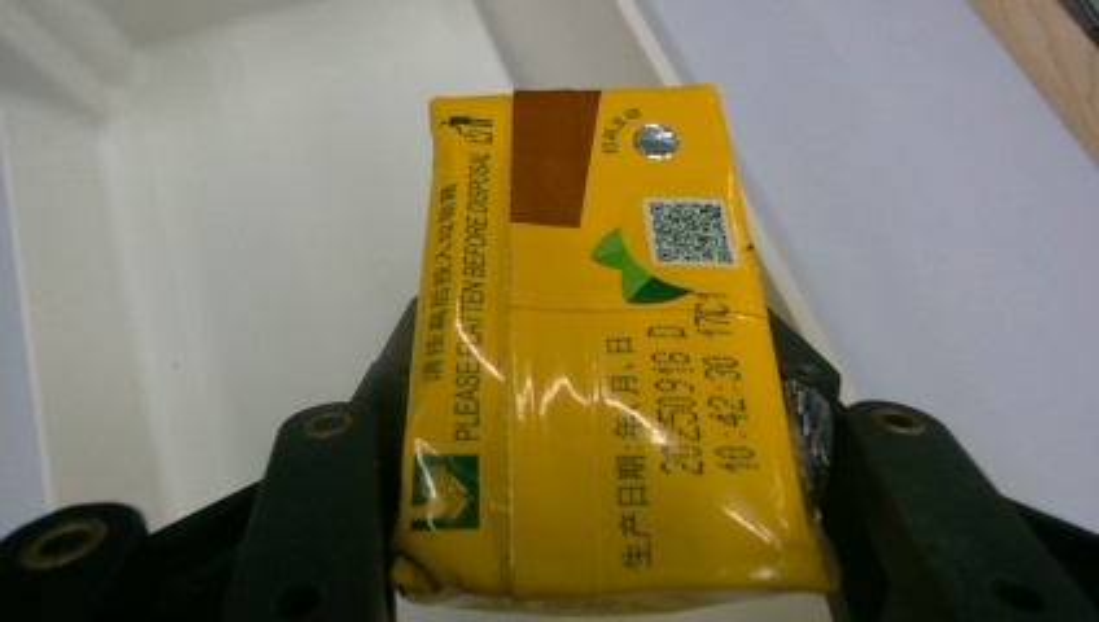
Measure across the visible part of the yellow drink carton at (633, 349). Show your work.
True size: about 4.7 cm
Edges: (414, 356), (774, 345)
Apparent size = sqrt((774 - 414)^2 + (356 - 345)^2) = 360 px
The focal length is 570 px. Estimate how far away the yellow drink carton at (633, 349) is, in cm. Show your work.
Distance = focal length * true size / apparent size = 570 * 4.7 / 360 = 7.4 cm
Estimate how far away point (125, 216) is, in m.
0.221
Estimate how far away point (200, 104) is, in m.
0.237
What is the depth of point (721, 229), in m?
0.080
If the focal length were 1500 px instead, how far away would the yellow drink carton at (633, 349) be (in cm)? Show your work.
Distance = focal length * true size / apparent size = 1500 * 4.7 / 360 = 19.6 cm
